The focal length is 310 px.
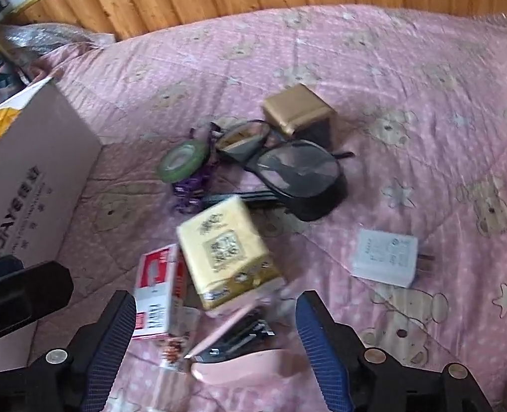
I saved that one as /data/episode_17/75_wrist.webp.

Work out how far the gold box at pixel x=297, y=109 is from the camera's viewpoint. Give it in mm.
247 mm
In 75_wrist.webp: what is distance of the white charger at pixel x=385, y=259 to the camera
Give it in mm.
190 mm
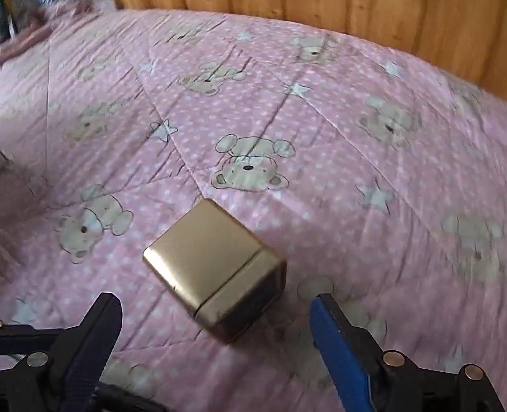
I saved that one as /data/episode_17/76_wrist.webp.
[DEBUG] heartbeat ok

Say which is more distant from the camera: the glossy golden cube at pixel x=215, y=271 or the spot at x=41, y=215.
The spot at x=41, y=215
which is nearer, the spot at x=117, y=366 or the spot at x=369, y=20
The spot at x=117, y=366
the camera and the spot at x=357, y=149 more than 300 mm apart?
No
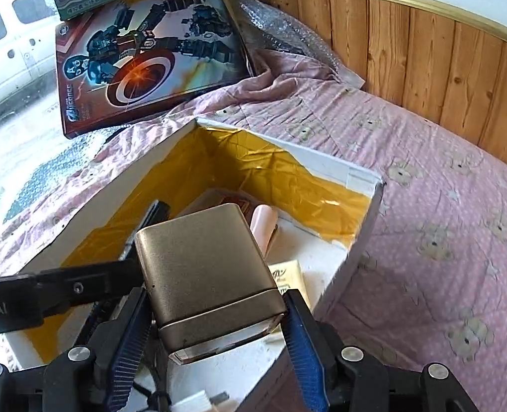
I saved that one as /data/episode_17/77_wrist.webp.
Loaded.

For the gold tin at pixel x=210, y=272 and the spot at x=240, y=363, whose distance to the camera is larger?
The spot at x=240, y=363
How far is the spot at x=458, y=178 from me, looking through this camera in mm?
398 mm
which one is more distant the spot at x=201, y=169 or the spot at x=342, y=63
The spot at x=342, y=63
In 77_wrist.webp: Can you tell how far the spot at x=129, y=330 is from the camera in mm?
83 mm
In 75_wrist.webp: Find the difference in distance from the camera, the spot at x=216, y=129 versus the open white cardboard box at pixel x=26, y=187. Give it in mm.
74 mm
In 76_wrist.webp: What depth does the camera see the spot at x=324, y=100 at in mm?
252 mm
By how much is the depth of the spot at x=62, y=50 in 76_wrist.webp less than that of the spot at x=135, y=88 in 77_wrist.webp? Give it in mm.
202 mm
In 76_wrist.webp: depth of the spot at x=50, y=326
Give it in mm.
155 mm
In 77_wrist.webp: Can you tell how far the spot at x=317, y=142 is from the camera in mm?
465 mm
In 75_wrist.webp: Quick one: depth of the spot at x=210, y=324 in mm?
199 mm
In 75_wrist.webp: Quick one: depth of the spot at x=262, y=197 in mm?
237 mm
